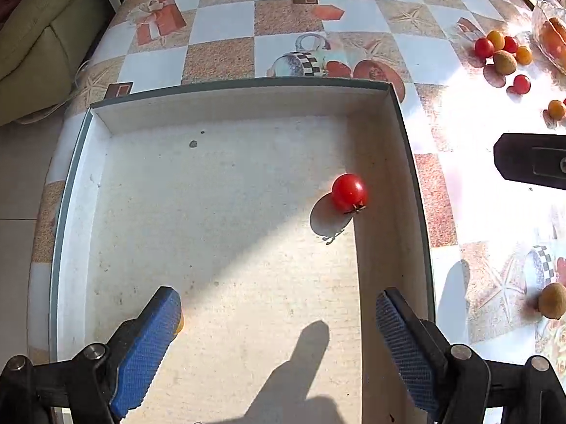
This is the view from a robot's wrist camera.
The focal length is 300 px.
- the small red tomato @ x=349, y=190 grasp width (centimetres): 2.1
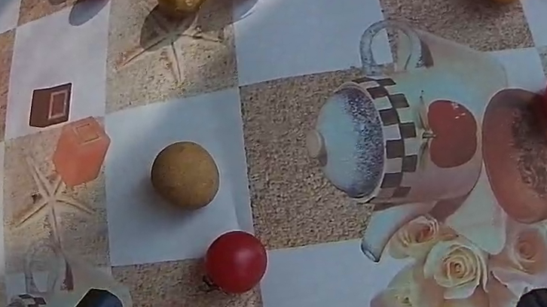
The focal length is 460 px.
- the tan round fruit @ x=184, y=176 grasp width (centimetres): 2.6
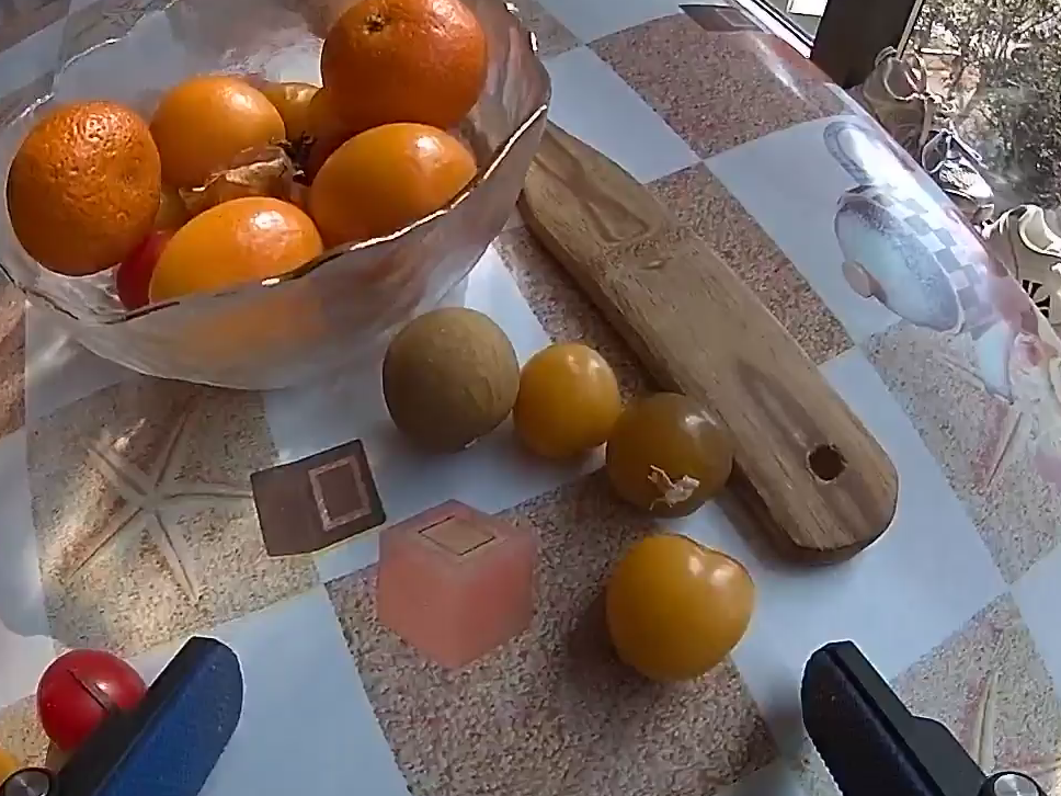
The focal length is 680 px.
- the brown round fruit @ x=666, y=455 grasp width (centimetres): 2.2
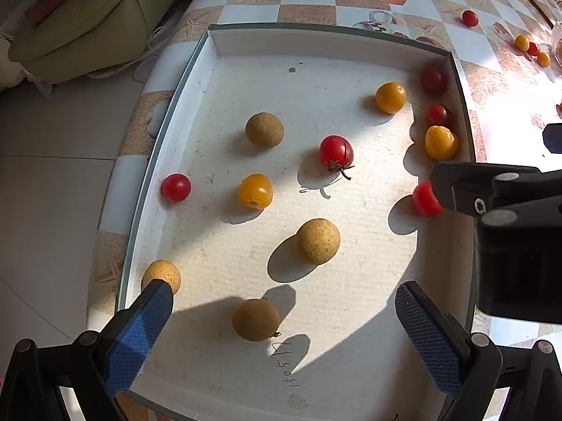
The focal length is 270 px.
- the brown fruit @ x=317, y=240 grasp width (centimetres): 2.4
